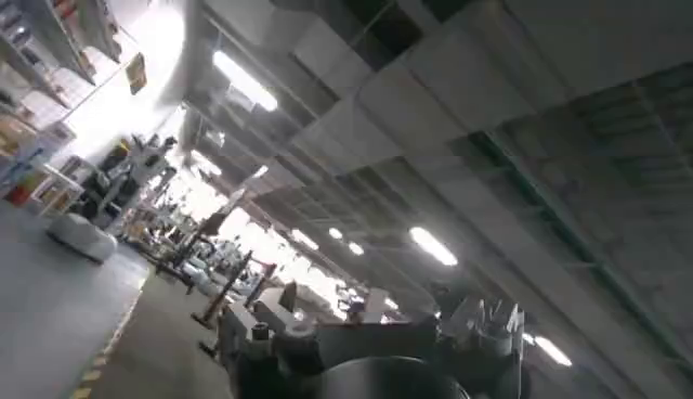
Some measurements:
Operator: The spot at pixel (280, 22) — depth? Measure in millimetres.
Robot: About 4632 mm.
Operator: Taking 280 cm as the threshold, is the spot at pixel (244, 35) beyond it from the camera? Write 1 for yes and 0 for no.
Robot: 1
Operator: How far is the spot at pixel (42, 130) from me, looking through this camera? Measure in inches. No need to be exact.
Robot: 133 in, roughly.
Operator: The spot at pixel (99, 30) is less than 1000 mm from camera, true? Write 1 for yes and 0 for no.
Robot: 0
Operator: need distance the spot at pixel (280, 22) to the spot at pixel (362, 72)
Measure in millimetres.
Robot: My estimate is 1307 mm.
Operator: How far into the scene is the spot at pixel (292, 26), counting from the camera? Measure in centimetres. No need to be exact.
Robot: Roughly 455 cm from the viewpoint.
